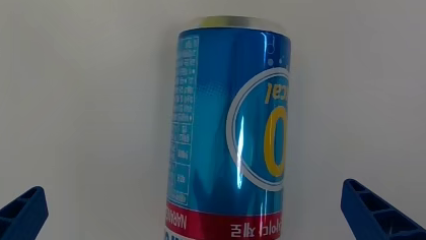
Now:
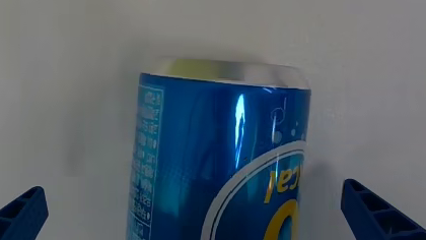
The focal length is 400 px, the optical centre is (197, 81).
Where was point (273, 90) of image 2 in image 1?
[266, 32]
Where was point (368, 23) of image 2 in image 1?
[327, 8]
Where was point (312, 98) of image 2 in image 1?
[293, 59]
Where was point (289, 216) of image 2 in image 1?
[281, 117]
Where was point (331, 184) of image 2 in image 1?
[310, 119]
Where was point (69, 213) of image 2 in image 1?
[122, 148]
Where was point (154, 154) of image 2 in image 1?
[193, 77]
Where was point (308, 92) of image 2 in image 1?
[289, 39]
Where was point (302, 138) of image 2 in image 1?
[287, 68]
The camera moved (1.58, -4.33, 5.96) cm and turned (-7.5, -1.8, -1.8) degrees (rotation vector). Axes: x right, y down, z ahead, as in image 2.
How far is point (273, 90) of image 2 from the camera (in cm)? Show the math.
Match in image 1: (266, 32)
Lens distortion: small
With the camera's turn undone = (266, 32) rotated by (7.5, 1.8, 1.8) degrees = (283, -20)
Shift in y = -20 − 90 = -110 px
Pixels from centre = -20 − 81 = -101 px
Depth = (focal length × move down − pixels from centre × move ahead) ÷ shift = (400 × (-4.33) − (-101) × 5.96) ÷ (-110) = (-1732 − (-601.96)) ÷ (-110) = -1130.04 ÷ (-110) = 10.3 cm
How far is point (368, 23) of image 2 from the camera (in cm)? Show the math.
Match in image 1: (327, 8)
Lens distortion: small
With the camera's turn undone = (327, 8) rotated by (7.5, 1.8, 1.8) degrees = (349, -44)
Shift in y = -44 − 23 = -67 px
Pixels from centre = -44 − 81 = -125 px
Depth = (focal length × move down − pixels from centre × move ahead) ÷ shift = (400 × (-4.33) − (-125) × 5.96) ÷ (-67) = (-1732 − (-745)) ÷ (-67) = -987 ÷ (-67) = 14.7 cm
